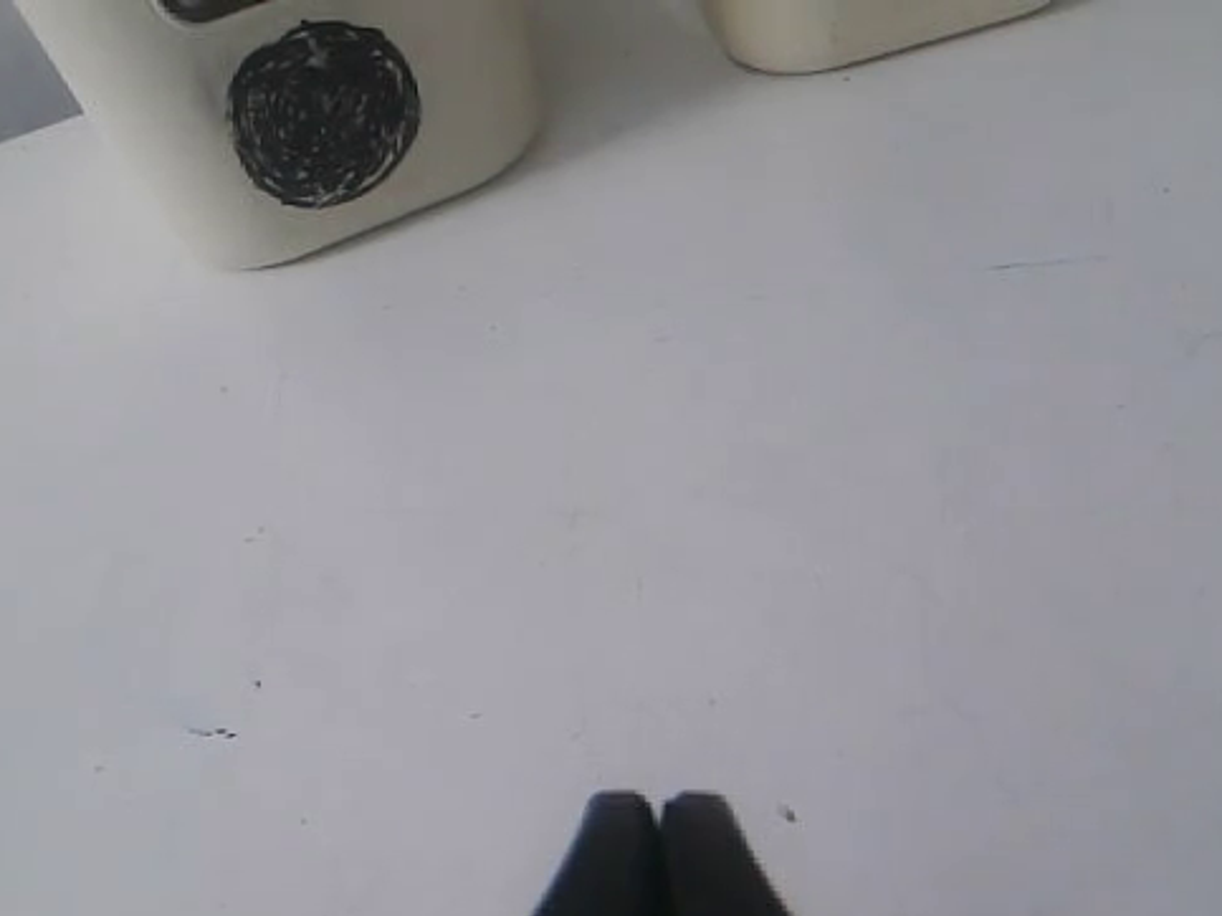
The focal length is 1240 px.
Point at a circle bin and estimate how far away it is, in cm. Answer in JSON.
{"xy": [330, 117], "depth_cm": 44.2}
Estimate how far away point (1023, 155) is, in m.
0.426
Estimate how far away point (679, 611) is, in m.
0.313
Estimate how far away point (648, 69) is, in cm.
53.1
